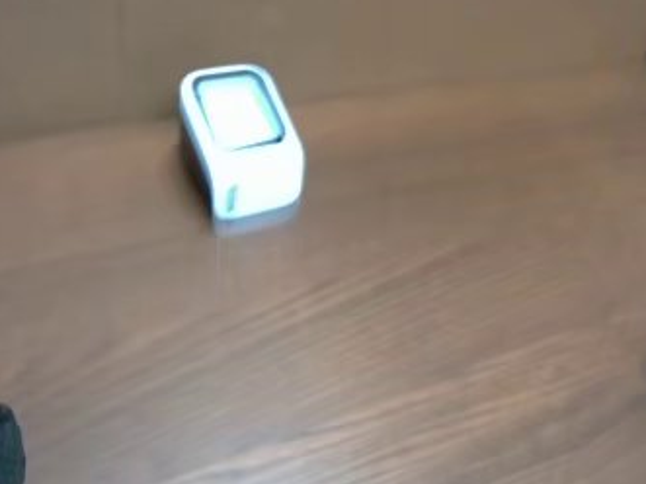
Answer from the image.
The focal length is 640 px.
dist the scanner at pixel (239, 141) to the spot at (492, 381): 30 cm
front-most of the spot at (73, 412), the scanner at pixel (239, 141): the spot at (73, 412)
distance from camera to the spot at (602, 352): 56 cm
